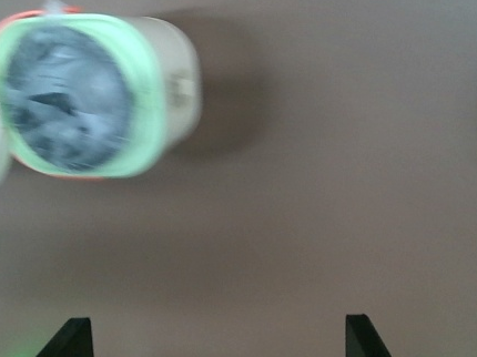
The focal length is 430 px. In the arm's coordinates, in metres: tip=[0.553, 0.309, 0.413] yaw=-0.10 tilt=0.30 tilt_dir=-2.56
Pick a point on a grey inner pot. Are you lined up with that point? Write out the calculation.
Grey inner pot: at (69, 97)
Where the gripper would land: (319, 105)
Gap right in the image ≈ -0.215 m
Gap up in the image ≈ 0.039 m
Image right, in the arm's axes = (cos(yaw), sin(yaw)) = (cos(-0.10), sin(-0.10)) = (0.995, -0.100)
Image up, in the arm's axes = (-sin(yaw), cos(yaw)) = (0.100, 0.995)
Move = gap right × image right + gap up × image up = -0.215 × (0.995, -0.100) + 0.039 × (0.100, 0.995) = (-0.210, 0.060) m
Goal = tip + move = (0.553, 0.309) + (-0.210, 0.060) = (0.343, 0.369) m
Distance to move = √((-0.210)² + 0.060²) = 0.218 m
Lined up (within 0.02 m)? 0.218 ≥ 0.02, so no
